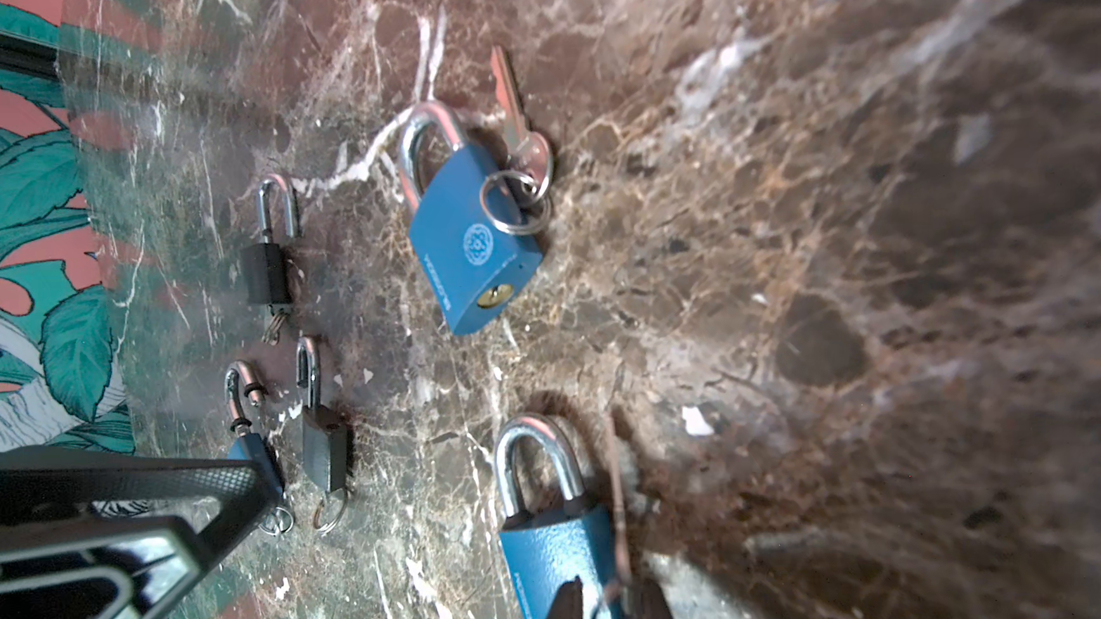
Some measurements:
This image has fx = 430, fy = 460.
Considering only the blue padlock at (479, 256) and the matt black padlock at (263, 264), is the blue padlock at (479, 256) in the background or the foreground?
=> the foreground
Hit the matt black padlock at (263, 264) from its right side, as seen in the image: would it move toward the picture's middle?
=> no
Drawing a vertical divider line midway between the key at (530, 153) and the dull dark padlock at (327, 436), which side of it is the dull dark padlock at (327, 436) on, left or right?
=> left
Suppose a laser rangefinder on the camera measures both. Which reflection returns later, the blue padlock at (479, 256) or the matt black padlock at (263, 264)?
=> the matt black padlock
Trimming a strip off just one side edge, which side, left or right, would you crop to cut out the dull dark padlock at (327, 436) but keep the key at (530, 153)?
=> left
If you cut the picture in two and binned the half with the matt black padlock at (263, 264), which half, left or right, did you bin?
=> left
